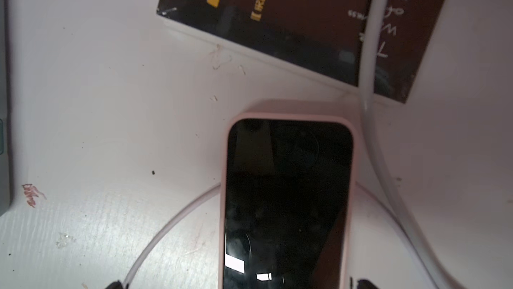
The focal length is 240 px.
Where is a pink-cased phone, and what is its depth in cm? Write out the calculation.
Pixel: (286, 242)
Opposite edges: (223, 239), (343, 247)
Size in the image = sqrt((343 - 223)^2 + (247 - 239)^2) = 120 px
True size ≈ 7.0 cm
Depth = focal length * true size / size in the image = 240 * 7.0 / 120 = 14.0 cm
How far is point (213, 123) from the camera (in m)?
0.149
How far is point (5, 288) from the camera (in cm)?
16.8
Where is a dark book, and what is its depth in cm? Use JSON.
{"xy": [286, 4], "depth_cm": 12.9}
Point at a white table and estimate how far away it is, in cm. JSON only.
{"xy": [106, 127], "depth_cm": 15.3}
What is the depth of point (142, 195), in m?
0.156
